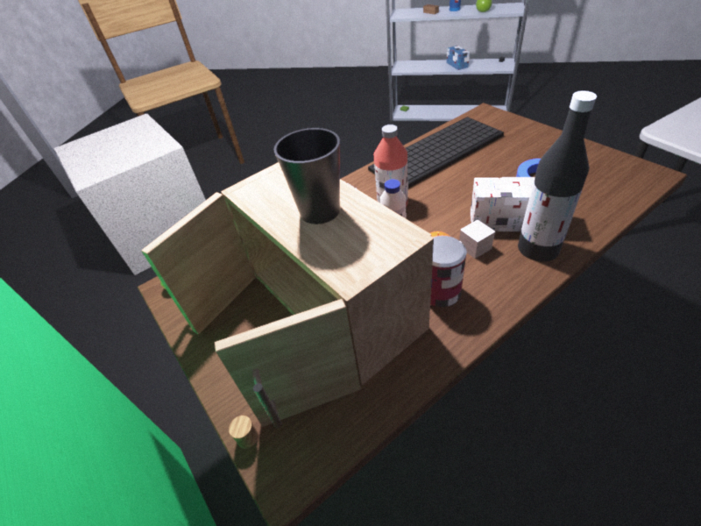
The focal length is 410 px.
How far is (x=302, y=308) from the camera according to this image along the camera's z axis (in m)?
0.739

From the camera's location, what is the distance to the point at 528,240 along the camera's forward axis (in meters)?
0.762

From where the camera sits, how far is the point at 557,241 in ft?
2.431

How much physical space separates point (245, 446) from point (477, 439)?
2.620 ft

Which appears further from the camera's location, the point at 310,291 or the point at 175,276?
the point at 310,291

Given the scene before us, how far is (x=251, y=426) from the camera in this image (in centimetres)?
57.1

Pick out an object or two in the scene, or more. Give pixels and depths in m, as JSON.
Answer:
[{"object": "cylinder", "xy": [244, 431], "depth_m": 0.567}, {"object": "cube", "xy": [477, 238], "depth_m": 0.773}, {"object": "cup", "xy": [313, 175], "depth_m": 0.527}, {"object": "bottle", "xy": [557, 185], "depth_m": 0.658}]

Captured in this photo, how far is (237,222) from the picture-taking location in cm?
71.8

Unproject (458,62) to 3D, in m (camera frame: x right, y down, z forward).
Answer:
(0.582, -1.078, 2.212)

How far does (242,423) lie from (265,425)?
0.043 m

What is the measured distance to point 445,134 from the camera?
1.105 m

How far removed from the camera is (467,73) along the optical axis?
2221mm

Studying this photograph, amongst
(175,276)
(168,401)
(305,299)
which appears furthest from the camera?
(168,401)

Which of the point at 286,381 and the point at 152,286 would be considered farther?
the point at 152,286

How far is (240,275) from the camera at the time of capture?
0.782 metres

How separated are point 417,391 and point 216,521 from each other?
80.6cm

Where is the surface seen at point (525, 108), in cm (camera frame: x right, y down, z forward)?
(104.0, -92.0, 244.5)

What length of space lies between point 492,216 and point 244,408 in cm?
57.8
